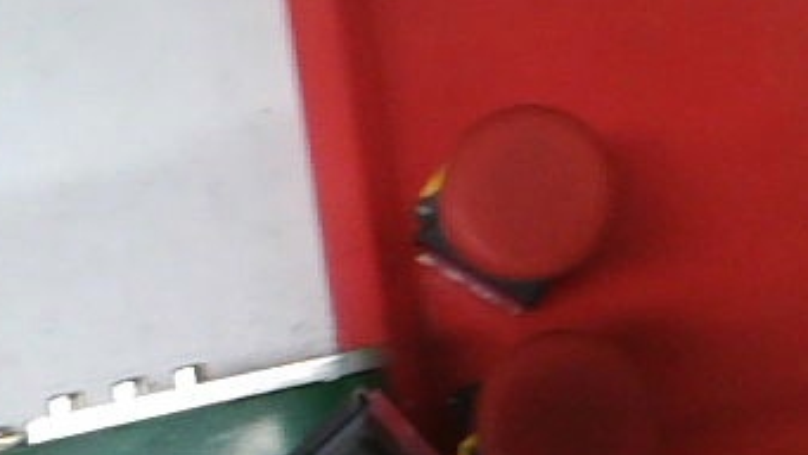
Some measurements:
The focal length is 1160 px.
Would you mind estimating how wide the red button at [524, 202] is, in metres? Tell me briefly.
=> 0.035 meters, roughly.
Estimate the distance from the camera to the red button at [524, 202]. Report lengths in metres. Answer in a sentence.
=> It's roughly 0.244 meters from the lens.
